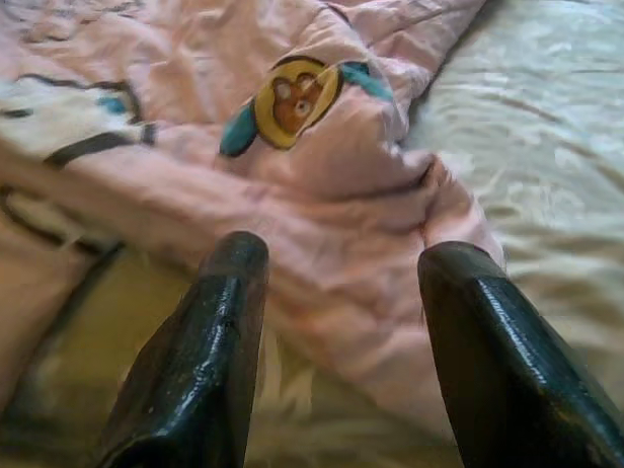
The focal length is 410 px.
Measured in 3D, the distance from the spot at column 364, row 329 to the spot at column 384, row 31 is 13 inches.
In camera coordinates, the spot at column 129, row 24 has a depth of 16 inches.
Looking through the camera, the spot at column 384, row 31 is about 16 inches away.
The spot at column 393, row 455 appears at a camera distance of 10 inches.
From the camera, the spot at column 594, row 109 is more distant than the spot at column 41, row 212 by 6 inches.
